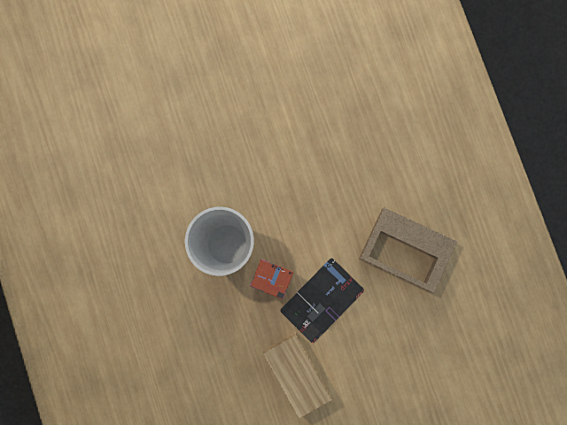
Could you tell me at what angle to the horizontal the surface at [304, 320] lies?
About 0°

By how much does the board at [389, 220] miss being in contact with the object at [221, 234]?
About 0.12m

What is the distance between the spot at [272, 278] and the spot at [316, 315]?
About 0.12m

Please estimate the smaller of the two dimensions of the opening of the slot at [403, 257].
About 0.03m

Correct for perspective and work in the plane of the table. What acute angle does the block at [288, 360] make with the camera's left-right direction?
About 61°

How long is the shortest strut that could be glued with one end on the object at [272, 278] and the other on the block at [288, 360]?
About 0.04m

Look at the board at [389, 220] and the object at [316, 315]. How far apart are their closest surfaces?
About 0.02m

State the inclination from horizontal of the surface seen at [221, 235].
About 0°

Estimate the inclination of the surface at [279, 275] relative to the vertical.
About 90°

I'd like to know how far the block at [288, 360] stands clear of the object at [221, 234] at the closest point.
About 0.10m

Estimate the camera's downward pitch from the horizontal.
About 85°

